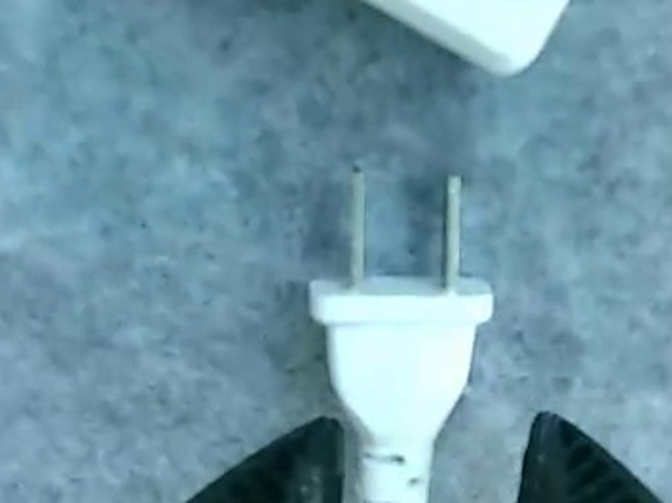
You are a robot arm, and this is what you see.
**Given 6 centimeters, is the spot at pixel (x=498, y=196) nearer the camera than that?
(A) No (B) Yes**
(A)

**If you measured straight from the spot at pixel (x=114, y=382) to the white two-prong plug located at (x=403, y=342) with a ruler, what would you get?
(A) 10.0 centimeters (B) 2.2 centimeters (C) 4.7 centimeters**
(C)

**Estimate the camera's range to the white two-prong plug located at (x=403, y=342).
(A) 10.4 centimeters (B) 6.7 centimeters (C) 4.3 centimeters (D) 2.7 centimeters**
(A)

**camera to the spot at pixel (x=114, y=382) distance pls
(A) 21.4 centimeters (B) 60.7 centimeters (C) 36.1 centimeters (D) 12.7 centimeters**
(D)

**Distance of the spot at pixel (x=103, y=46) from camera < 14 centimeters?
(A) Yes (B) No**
(A)

